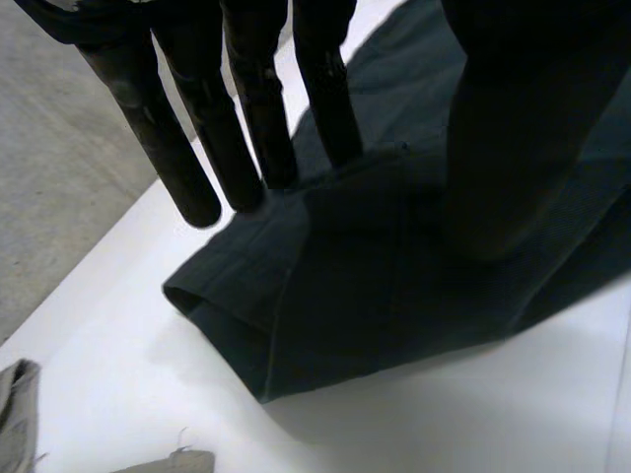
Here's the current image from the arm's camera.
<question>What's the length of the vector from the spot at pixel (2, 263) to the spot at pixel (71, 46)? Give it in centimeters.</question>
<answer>26.9 centimetres</answer>
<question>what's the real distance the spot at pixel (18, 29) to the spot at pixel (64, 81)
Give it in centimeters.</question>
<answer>6.2 centimetres</answer>
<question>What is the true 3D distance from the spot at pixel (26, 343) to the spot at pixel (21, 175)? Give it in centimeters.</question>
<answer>18.9 centimetres</answer>
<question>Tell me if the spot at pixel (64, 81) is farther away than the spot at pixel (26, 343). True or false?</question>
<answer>true</answer>
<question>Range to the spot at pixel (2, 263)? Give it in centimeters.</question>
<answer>42.6 centimetres</answer>
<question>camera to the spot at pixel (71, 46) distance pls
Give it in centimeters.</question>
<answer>46.5 centimetres</answer>
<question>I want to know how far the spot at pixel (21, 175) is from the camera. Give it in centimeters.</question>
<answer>43.5 centimetres</answer>
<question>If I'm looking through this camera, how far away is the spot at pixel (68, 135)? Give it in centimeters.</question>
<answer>46.6 centimetres</answer>
